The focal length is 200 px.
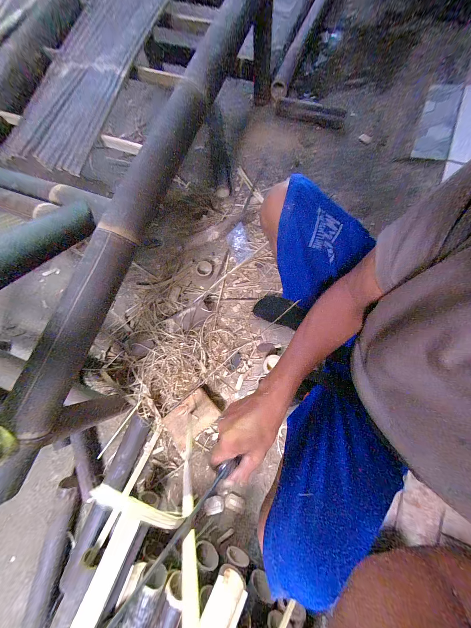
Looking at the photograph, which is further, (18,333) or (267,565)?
(18,333)

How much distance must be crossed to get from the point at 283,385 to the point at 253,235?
637 mm

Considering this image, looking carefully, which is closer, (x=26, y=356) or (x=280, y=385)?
(x=280, y=385)

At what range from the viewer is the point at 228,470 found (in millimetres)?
270

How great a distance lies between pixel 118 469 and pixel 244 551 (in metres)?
0.435

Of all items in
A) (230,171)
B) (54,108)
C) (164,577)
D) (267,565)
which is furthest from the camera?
(230,171)

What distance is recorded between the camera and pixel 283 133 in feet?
2.710

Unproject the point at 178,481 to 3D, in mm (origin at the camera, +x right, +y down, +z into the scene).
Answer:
(-180, 533, 638)

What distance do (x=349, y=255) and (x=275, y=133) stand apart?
2.298ft

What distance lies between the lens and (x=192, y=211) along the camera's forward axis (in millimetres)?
803

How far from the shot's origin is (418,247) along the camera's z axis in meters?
0.204

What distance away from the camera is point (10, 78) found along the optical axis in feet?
1.620

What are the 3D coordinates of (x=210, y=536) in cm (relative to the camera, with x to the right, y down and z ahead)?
(-7.4, 65.9, 59.5)

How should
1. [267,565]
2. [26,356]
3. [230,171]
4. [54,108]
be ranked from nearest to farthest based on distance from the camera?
[267,565], [54,108], [26,356], [230,171]

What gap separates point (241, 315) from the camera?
2.419ft

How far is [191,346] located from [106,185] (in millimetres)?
734

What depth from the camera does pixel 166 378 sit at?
2.195ft

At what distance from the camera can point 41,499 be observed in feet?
2.118

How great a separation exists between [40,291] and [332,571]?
1102 millimetres

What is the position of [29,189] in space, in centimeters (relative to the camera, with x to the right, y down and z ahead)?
(-47.0, -28.5, 45.8)

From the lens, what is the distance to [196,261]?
777 mm

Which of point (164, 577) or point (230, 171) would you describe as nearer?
point (164, 577)

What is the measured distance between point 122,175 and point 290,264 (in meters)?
0.788
